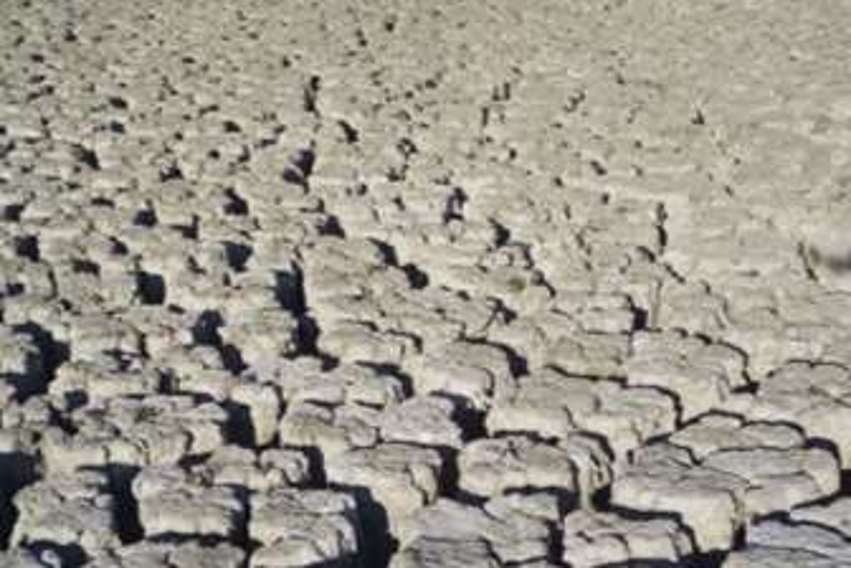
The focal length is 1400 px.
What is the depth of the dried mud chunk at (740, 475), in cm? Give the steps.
Endpoints: (610, 502), (841, 466)
Real size: about 38.6 cm
Apparent size = sqrt((841 - 610)^2 + (502 - 466)^2) = 234 px
Depth = focal length * real size / apparent size = 1400 * 38.6 / 234 = 230.9 cm
